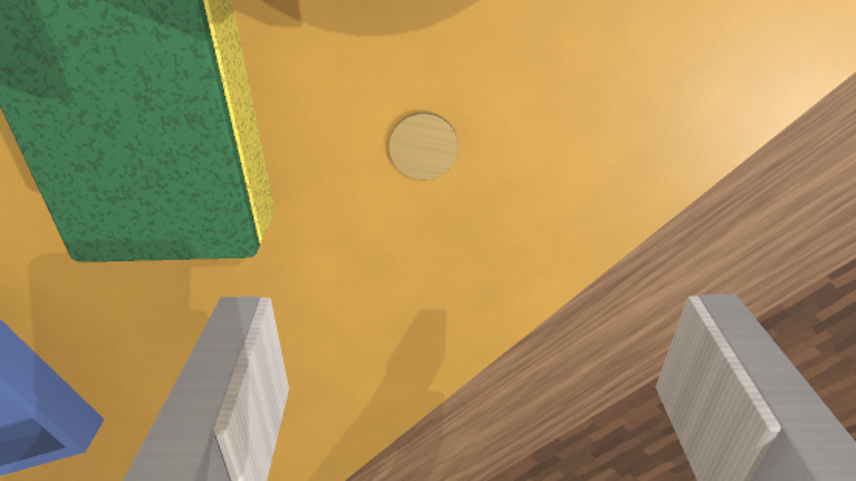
- how far r the fingers from the spot at pixel (547,324)
I need it in m.
- 0.143 meters
- Give the horizontal offset in the image from the fingertips to the sponge at (116,76). I need it in m.
- 0.089 meters left
- From the fingertips, how far forward (along the gripper axis) is the coin at (423,146)? I need it in m.
- 0.105 meters
- left or right of the jaws: the spot at pixel (322,308)
- Left
